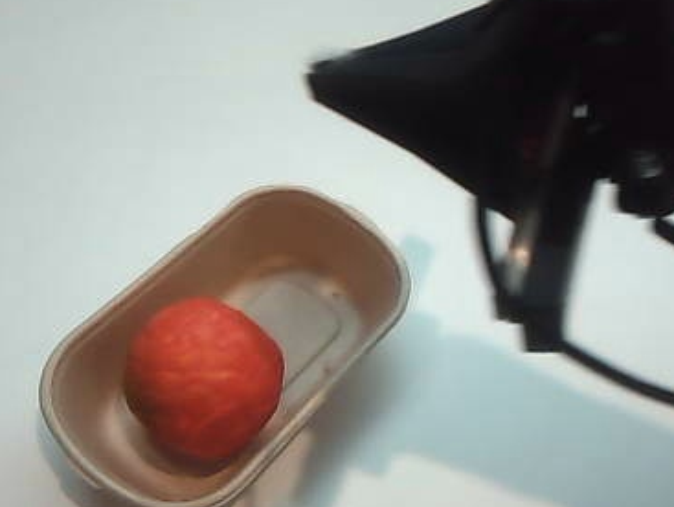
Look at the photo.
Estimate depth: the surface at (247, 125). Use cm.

54.5

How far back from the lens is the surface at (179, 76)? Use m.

0.566

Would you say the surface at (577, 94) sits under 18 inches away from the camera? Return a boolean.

true

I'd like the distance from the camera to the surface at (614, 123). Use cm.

22.1

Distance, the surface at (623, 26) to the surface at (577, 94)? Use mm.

20

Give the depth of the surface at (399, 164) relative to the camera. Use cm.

53.3

